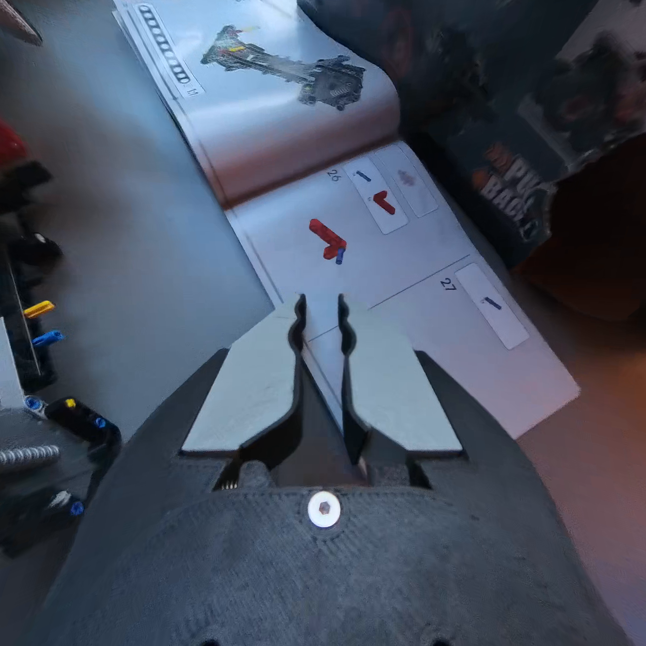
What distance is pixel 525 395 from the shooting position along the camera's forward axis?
0.488 feet

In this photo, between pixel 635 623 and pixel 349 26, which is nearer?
pixel 635 623

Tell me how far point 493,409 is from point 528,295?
7.4 cm

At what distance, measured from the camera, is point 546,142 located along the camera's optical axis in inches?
4.65

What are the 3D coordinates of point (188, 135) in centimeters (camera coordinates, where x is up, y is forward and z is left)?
(10.0, 14.5, 7.2)

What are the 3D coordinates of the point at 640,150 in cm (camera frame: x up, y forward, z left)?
(7.0, 11.0, -12.9)

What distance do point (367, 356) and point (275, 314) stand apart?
4.5 cm

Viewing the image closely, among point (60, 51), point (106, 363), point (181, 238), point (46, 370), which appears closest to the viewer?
point (46, 370)

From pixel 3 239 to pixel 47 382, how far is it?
7.8cm

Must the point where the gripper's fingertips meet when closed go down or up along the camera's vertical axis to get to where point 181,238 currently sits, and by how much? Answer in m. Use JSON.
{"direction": "up", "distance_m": 0.036}

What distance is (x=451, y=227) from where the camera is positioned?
0.562 feet

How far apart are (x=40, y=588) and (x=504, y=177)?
290 mm

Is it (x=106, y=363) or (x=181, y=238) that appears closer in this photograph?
(x=106, y=363)

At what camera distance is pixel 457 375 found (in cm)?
14.9

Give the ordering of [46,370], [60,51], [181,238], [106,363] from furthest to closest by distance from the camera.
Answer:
[60,51] → [181,238] → [106,363] → [46,370]

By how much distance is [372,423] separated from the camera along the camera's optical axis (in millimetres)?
71

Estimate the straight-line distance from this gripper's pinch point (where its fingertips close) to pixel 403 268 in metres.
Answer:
0.05

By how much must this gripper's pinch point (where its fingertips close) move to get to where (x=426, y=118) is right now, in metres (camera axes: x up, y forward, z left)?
(0.110, 0.011, -0.063)

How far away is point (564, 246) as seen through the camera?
164 millimetres

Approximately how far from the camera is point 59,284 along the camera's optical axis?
150 mm

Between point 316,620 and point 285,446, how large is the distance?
42mm

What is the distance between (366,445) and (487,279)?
139 mm

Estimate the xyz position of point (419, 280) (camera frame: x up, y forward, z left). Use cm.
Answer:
(2.5, 16.2, -5.8)

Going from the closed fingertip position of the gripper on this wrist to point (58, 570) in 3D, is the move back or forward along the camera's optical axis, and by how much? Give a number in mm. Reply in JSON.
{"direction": "back", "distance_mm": 34}

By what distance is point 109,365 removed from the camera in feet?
0.46

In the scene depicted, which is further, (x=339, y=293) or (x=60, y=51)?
(x=60, y=51)

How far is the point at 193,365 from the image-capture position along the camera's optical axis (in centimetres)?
14.4
